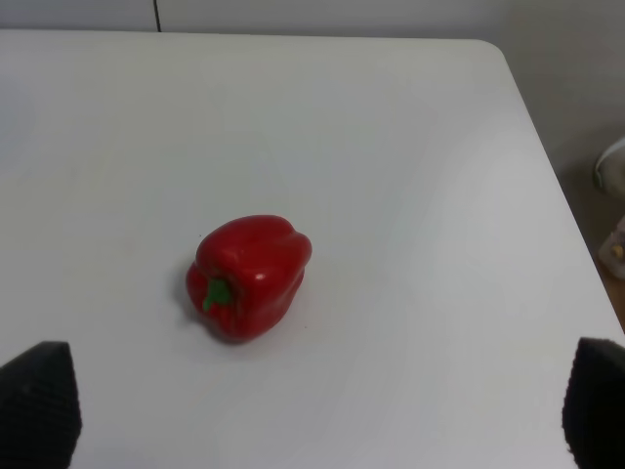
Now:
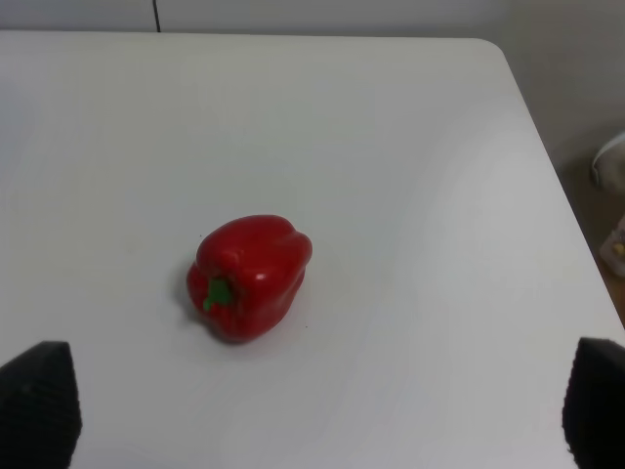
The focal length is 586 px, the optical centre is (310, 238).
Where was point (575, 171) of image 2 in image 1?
[577, 174]
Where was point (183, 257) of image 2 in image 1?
[182, 257]
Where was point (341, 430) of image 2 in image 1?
[340, 430]
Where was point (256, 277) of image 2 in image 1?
[255, 277]
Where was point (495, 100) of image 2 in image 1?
[495, 101]
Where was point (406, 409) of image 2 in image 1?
[405, 410]
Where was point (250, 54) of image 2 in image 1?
[250, 55]
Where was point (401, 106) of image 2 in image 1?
[401, 108]
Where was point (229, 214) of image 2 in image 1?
[229, 214]
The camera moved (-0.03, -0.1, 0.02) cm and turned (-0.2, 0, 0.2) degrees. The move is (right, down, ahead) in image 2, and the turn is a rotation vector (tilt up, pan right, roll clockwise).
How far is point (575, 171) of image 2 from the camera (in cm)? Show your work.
Match in image 1: (577, 174)
Lens distortion: small
With the camera's turn undone = (577, 174) rotated by (0.2, 0, -0.2) degrees = (577, 171)
Parallax in x = 577 - 575 = 2 px, too small to triangulate
Depth ~ 93.0 cm
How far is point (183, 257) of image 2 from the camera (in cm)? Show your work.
Match in image 1: (182, 257)
Lens distortion: small
With the camera's turn undone = (182, 257) rotated by (0.2, 0, -0.2) degrees = (182, 255)
Parallax in y = 255 - 257 = -2 px, too small to triangulate
Depth ~ 45.9 cm
